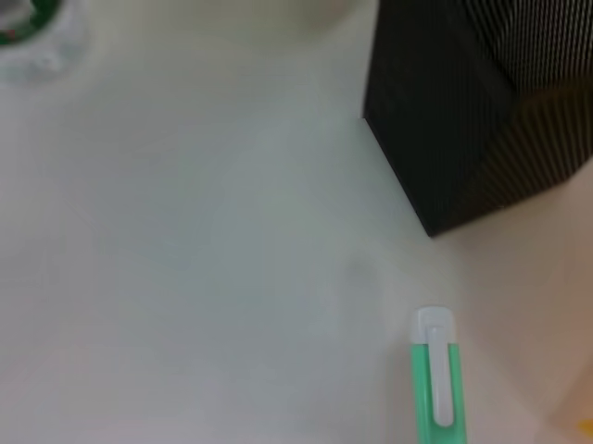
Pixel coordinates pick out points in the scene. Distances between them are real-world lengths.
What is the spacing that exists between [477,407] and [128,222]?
168mm

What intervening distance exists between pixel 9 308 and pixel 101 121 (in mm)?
95

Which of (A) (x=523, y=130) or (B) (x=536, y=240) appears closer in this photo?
(A) (x=523, y=130)

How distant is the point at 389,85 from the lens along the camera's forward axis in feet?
0.729

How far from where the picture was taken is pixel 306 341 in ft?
0.772

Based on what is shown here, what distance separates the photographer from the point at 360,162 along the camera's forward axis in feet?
0.863

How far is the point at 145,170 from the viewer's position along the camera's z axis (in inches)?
10.33

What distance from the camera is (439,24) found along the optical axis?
16.5 cm

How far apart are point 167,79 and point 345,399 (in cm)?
17.3

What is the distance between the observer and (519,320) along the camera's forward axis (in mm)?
238

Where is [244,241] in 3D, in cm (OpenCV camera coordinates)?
(-2.6, 0.8, 25.0)

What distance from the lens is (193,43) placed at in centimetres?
28.5

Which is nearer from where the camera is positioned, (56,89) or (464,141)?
(464,141)

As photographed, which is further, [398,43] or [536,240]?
[536,240]

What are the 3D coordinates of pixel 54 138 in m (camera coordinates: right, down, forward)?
(-0.118, -0.040, 0.268)

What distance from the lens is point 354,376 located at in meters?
0.231

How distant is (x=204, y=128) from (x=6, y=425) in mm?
152

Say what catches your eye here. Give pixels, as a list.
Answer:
- knife [435, 389]
